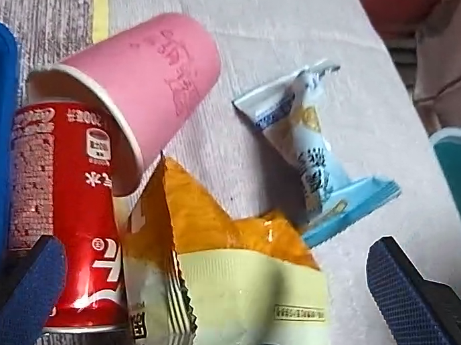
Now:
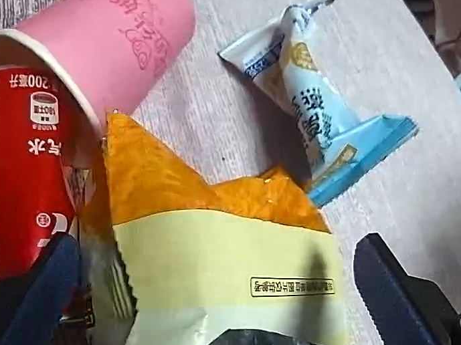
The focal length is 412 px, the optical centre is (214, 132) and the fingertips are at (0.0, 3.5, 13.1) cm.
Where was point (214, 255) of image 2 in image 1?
[252, 286]
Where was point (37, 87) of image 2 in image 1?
[92, 124]
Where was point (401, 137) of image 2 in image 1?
[385, 196]
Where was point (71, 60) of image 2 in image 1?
[126, 106]
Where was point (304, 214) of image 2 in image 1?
[298, 253]
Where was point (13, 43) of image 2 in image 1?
[70, 79]
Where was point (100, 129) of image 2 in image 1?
[141, 167]
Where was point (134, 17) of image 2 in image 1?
[176, 69]
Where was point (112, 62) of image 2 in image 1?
[153, 107]
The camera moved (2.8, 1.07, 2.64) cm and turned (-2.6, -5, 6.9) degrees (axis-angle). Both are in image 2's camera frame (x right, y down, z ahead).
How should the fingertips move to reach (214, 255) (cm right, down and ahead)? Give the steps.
In image 1: (252, 286)
Lens distortion: small
With the camera's turn undone = (252, 286) rotated by (2.6, 5, -6.9) degrees = (305, 259)
Shift in x = 305 - 214 = 91 px
Pixels from centre = 305 - 214 = 91 px
Depth = (focal length * move right - pixels from centre * move ahead) / shift = (412 * 2.8 - 91 * 2.64) / 91 = (1153.6 - 240.24) / 91 = 913.36 / 91 = 10.0 cm
Right of the camera = (x - centre x) * depth / focal length = (214 - 214) * 10.0 / 412 = 0.0 cm
Down from the camera = (y - centre y) * depth / focal length = (255 - 132) * 10.0 / 412 = 3.0 cm
Offset = (right, down, depth) - fingertips = (0.0, 3.0, 10.0) - (0.0, 3.5, 13.1) = (0.0, -0.5, -3.1) cm
Between the fingers? maybe
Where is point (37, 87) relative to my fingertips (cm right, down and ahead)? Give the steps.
In image 1: (92, 124)
Lens distortion: too large to triangulate
Depth ~ 13.8 cm
Right of the camera ~ -6.4 cm
Down from the camera ~ -1.6 cm
Offset = (right, down, depth) - fingertips = (-6.4, -1.6, 13.8) - (0.0, 3.5, 13.1) = (-6.4, -5.1, 0.7) cm
Between the fingers? no
